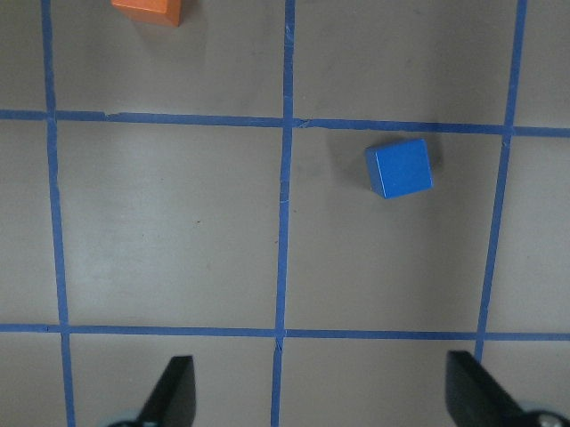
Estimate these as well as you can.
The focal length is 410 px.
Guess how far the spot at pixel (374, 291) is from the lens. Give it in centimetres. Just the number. 47.4
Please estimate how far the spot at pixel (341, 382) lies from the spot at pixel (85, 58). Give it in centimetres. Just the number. 45.5
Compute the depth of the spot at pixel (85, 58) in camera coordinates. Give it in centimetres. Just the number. 41.8
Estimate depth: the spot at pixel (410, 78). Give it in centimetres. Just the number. 43.1
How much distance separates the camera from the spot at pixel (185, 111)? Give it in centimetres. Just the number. 43.1
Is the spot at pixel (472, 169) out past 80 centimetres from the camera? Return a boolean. false
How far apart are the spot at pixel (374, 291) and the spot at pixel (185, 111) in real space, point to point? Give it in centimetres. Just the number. 28.6
